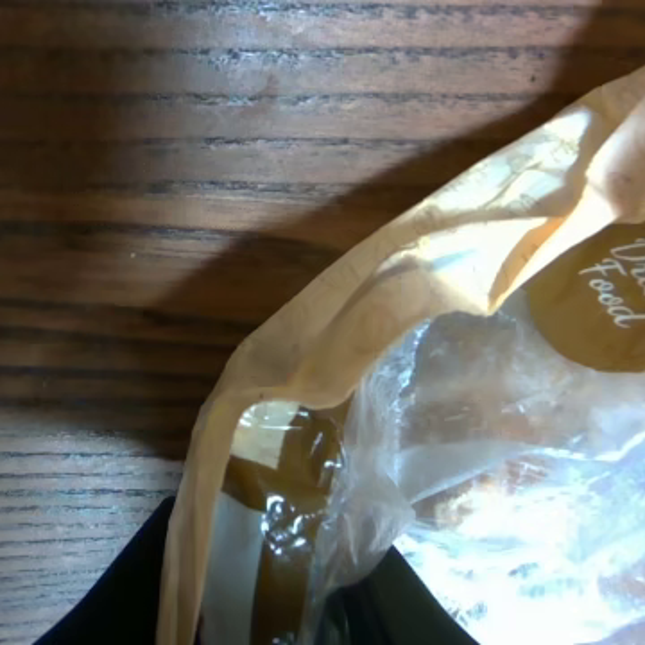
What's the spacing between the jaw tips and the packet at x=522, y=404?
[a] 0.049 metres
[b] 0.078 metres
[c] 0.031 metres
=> [a]
